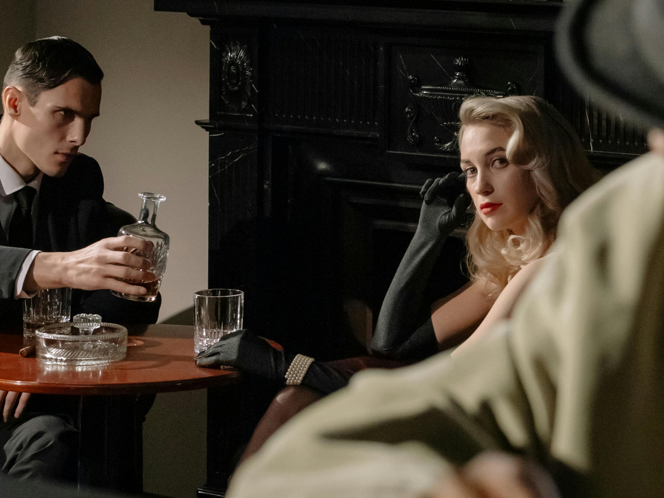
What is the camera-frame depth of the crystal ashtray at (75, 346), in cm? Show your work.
Edges: (36, 342), (127, 342)
Real span across the line of sight ~ 21.2 cm
Span in the image = 127 - 36 = 91 px
Focal length ~ 1880 px
Depth = focal length * real span / span in the image = 1880 * 21.2 / 91 = 438.0 cm
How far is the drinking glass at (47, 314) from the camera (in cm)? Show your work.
Edges: (34, 293), (34, 337)
Real span across the line of sight ~ 10.5 cm
Span in the image = 337 - 293 = 44 px
Depth = focal length * real span / span in the image = 1880 * 10.5 / 44 = 448.6 cm
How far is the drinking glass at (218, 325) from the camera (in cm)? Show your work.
Edges: (197, 292), (197, 361)
Real span across the line of sight ~ 16.4 cm
Span in the image = 361 - 292 = 69 px
Depth = focal length * real span / span in the image = 1880 * 16.4 / 69 = 446.8 cm
